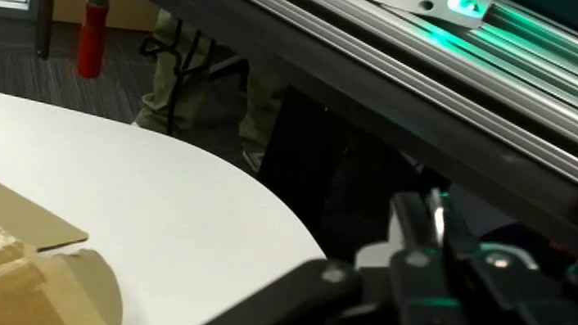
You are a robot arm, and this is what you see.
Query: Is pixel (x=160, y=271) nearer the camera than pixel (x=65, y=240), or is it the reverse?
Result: pixel (x=65, y=240)
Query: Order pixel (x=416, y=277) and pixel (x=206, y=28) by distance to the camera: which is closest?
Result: pixel (x=416, y=277)
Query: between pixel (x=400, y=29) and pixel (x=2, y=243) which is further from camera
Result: pixel (x=400, y=29)
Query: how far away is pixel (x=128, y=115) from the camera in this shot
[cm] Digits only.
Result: 207.3
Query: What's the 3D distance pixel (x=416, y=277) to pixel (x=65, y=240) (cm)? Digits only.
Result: 17.2
